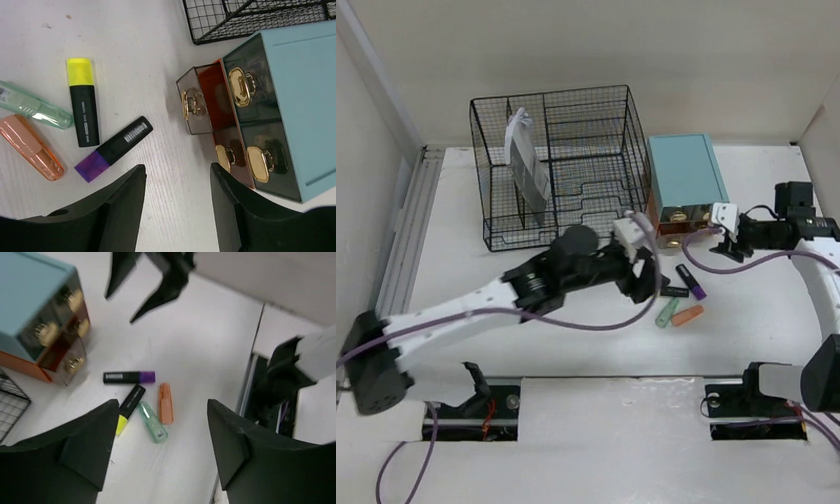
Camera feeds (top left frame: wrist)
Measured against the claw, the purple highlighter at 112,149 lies left.
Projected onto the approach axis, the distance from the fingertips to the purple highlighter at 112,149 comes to 3 inches.
